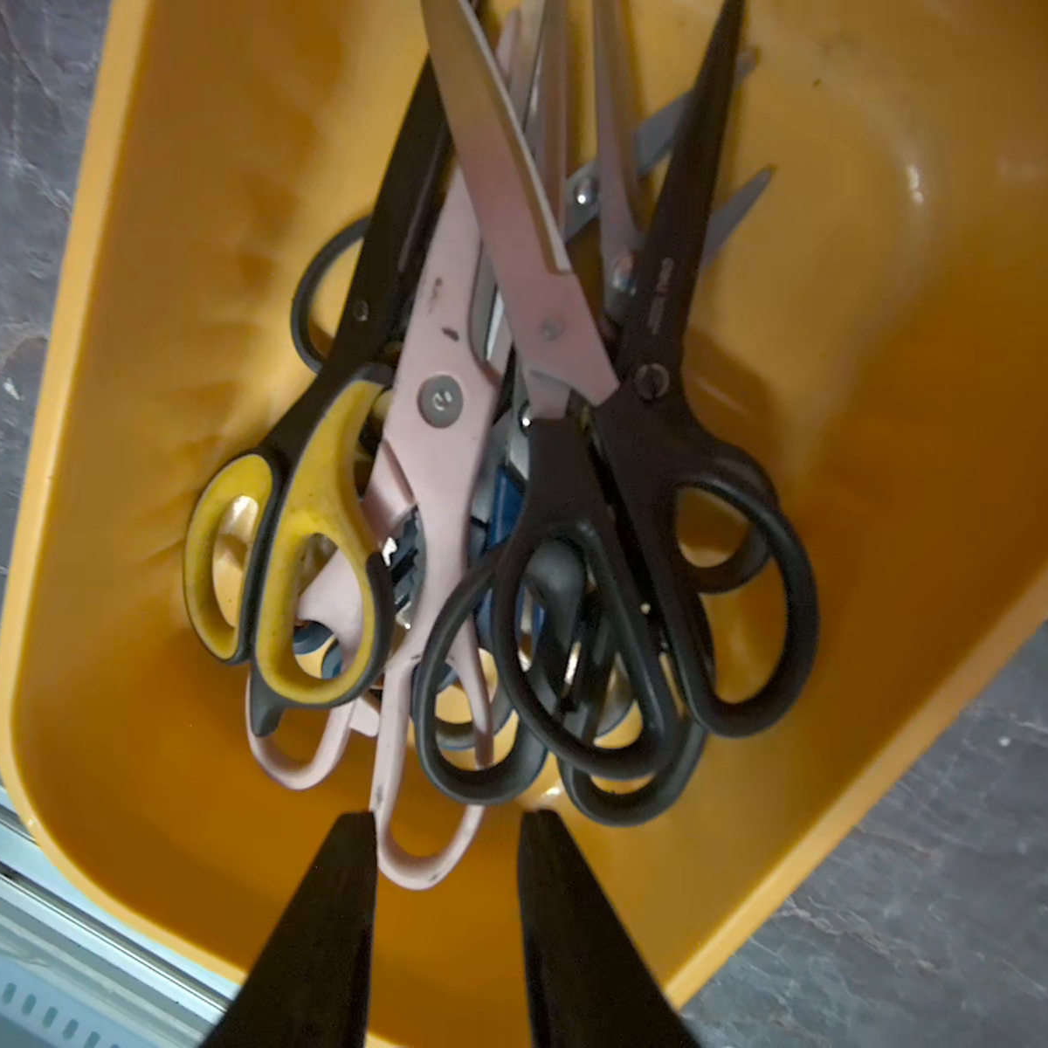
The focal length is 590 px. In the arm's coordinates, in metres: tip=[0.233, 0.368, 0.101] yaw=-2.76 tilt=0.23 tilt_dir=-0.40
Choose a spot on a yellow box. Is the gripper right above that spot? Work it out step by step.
Yellow box: at (993, 307)
Going straight down, the gripper lands at: (480, 661)
Error right in the image ≈ 0.096 m
Error up in the image ≈ 0.080 m
Image right, in the arm's axes = (cos(yaw), sin(yaw)) = (cos(-2.76), sin(-2.76)) = (-0.928, -0.372)
Image up, in the arm's axes = (-sin(yaw), cos(yaw)) = (0.372, -0.928)
Move = error right * image right + error up * image up = 0.096 * (-0.928, -0.372) + 0.080 * (0.372, -0.928) = (-0.059, -0.110) m
Target = tip + move = (0.233, 0.368) + (-0.059, -0.110) = (0.174, 0.258) m
Length of the move = sqrt((-0.059)^2 + (-0.110)^2) = 0.125 m
Lined up (within 0.02 m)? 0.125 >= 0.02, so no
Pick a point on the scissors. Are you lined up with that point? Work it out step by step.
Scissors: at (615, 471)
Going straight down, the gripper lands at: (480, 661)
Error right in the image ≈ 0.028 m
Error up in the image ≈ 0.049 m
Image right, in the arm's axes = (cos(yaw), sin(yaw)) = (cos(-2.76), sin(-2.76)) = (-0.928, -0.372)
Image up, in the arm's axes = (-sin(yaw), cos(yaw)) = (0.372, -0.928)
Move = error right * image right + error up * image up = 0.028 * (-0.928, -0.372) + 0.049 * (0.372, -0.928) = (-0.008, -0.056) m
Target = tip + move = (0.233, 0.368) + (-0.008, -0.056) = (0.225, 0.312) m
Length of the move = sqrt((-0.008)^2 + (-0.056)^2) = 0.057 m
Lined up (within 0.02 m)? 0.057 >= 0.02, so no
